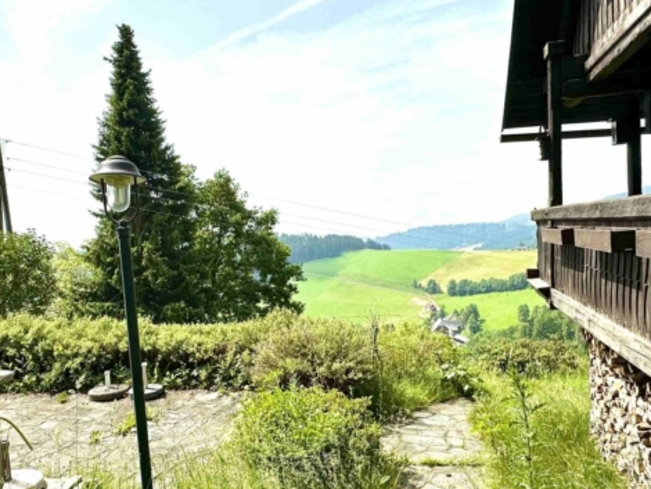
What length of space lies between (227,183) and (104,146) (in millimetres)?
4967

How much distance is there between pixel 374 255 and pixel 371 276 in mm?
7960

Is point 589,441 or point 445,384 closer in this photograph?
point 589,441

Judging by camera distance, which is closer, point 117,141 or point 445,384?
point 445,384

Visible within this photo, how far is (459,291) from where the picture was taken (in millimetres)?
41279

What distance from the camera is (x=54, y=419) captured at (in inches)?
294

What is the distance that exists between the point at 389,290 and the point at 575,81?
138ft

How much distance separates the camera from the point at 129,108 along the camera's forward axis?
20.0 metres

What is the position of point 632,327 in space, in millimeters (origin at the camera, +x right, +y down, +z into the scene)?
(2120, 581, 3340)

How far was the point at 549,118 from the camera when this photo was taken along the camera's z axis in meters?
4.99

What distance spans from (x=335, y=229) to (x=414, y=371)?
2643 centimetres

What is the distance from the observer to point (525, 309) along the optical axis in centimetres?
2441

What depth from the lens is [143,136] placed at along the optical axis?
66.8 feet

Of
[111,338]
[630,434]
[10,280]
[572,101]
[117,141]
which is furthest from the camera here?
[117,141]

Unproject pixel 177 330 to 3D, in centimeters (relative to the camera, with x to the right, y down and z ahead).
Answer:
(-285, 170, 975)

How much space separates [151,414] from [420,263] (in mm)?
50367

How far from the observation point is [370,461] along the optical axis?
4470 mm

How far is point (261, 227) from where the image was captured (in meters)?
22.0

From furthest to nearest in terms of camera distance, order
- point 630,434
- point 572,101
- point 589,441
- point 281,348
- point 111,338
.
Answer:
point 111,338 → point 281,348 → point 572,101 → point 589,441 → point 630,434

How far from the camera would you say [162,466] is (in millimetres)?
4782

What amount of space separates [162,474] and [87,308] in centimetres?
1667

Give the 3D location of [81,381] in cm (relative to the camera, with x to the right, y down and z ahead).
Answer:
(-439, 250, 907)

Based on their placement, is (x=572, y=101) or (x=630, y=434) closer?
(x=630, y=434)
